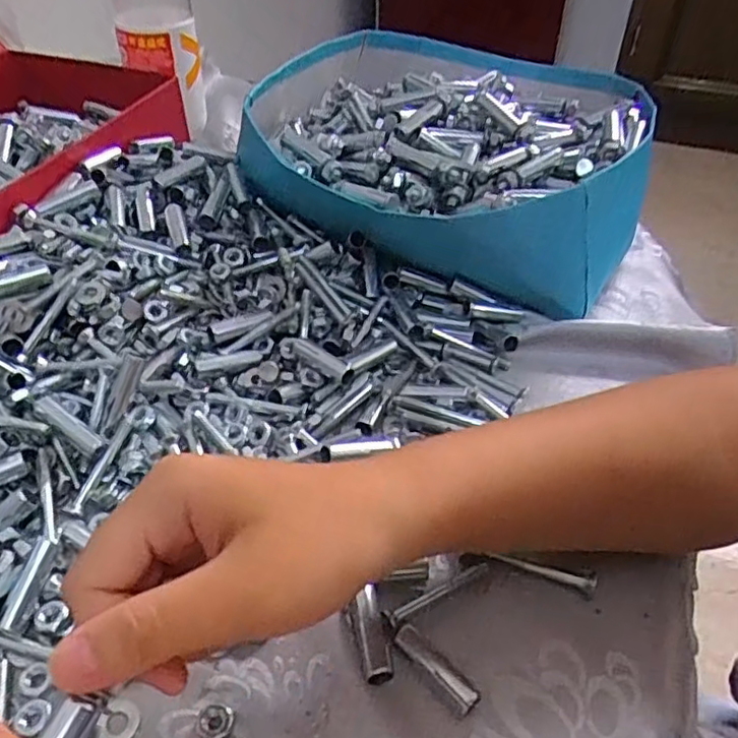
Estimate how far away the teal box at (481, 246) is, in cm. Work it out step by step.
Edges: (253, 87), (636, 234)
Physical size ~ 31.2 cm
Size in the image = sqrt((636 - 253)**2 + (234 - 87)**2) = 410 px
Focal length ~ 660 px
Distance = focal length * physical size / size in the image = 660 * 31.2 / 410 = 50.2 cm
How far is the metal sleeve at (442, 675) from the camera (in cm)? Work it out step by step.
Edges: (399, 628), (474, 708)
Physical size ~ 4.4 cm
Size in the image = sqrt((474 - 399)**2 + (708 - 628)**2) = 110 px
Distance = focal length * physical size / size in the image = 660 * 4.4 / 110 = 26.4 cm
